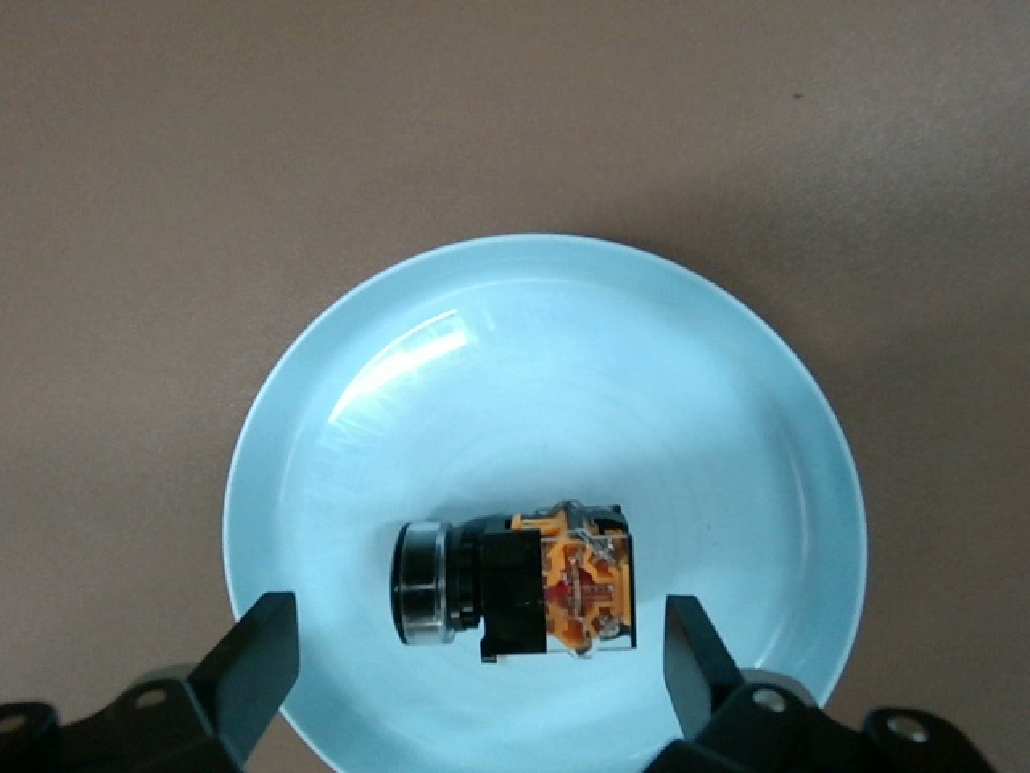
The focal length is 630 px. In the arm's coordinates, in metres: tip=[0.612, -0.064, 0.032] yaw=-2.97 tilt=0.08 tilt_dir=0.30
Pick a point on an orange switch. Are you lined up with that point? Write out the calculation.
Orange switch: at (515, 583)
Spot straight below the gripper: (482, 623)
Gap right in the picture ≈ 0.009 m
Gap up in the picture ≈ 0.011 m
Picture right, in the arm's axes = (cos(yaw), sin(yaw)) = (cos(-2.97), sin(-2.97)) = (-0.985, -0.171)
Picture up, in the arm's axes = (-sin(yaw), cos(yaw)) = (0.171, -0.985)
Move = gap right × picture right + gap up × picture up = 0.009 × (-0.985, -0.171) + 0.011 × (0.171, -0.985) = (-0.007, -0.012) m
Goal = tip + move = (0.612, -0.064) + (-0.007, -0.012) = (0.605, -0.076) m
Length of the move = √((-0.007)² + (-0.012)²) = 0.014 m
Lined up (within 0.02 m)? 0.014 < 0.02, so yes
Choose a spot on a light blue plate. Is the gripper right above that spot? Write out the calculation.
Light blue plate: at (531, 355)
Spot straight below the gripper: (482, 623)
Gap right in the picture ≈ 0.013 m
Gap up in the picture ≈ 0.071 m
Picture right, in the arm's axes = (cos(yaw), sin(yaw)) = (cos(-2.97), sin(-2.97)) = (-0.985, -0.171)
Picture up, in the arm's axes = (-sin(yaw), cos(yaw)) = (0.171, -0.985)
Move = gap right × picture right + gap up × picture up = 0.013 × (-0.985, -0.171) + 0.071 × (0.171, -0.985) = (-0.001, -0.072) m
Goal = tip + move = (0.612, -0.064) + (-0.001, -0.072) = (0.611, -0.136) m
Length of the move = √((-0.001)² + (-0.072)²) = 0.072 m
Lined up (within 0.02 m)? 0.072 ≥ 0.02, so no
